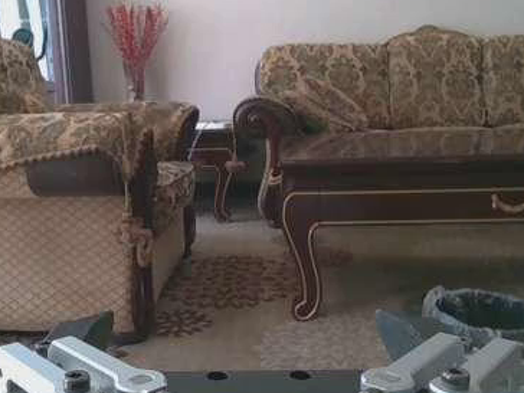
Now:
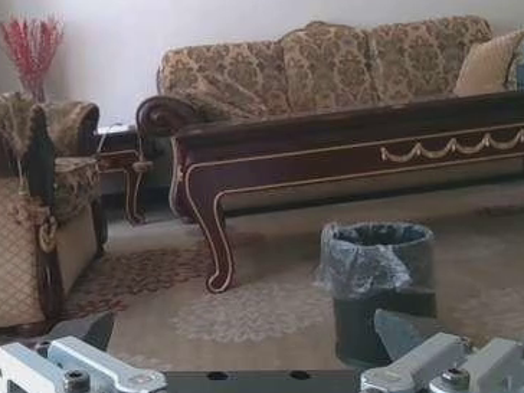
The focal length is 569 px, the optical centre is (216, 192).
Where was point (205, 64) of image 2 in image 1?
[306, 63]
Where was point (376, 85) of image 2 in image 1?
[486, 100]
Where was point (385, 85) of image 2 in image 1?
[495, 101]
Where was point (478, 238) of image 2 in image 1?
out of view
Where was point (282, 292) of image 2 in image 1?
[369, 332]
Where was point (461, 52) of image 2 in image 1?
out of view
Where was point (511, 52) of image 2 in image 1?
out of view
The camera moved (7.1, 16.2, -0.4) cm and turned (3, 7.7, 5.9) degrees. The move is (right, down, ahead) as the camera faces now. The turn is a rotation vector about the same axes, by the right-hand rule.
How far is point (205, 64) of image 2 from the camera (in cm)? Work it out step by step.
In image 1: (306, 63)
Lens distortion: small
Corrected for the turn = (306, 63) rotated by (-3, -7.7, -5.9) degrees = (216, 91)
Shift in y = 91 - 64 = 27 px
Pixels from centre = 91 - 192 = -101 px
Depth = (focal length · move down - pixels from centre · move ahead) / shift = (569 · 16.2 - (-101) · (-0.4)) / 27 = (9217.8 - 40.4) / 27 = 9177.4 / 27 = 339.9 cm
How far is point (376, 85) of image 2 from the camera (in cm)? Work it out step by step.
In image 1: (486, 100)
Lens distortion: small
Corrected for the turn = (486, 100) rotated by (-3, -7.7, -5.9) degrees = (387, 112)
Shift in y = 112 - 85 = 27 px
Pixels from centre = 112 - 192 = -80 px
Depth = (focal length · move down - pixels from centre · move ahead) / shift = (569 · 16.2 - (-80) · (-0.4)) / 27 = (9217.8 - 32) / 27 = 9185.8 / 27 = 340.2 cm
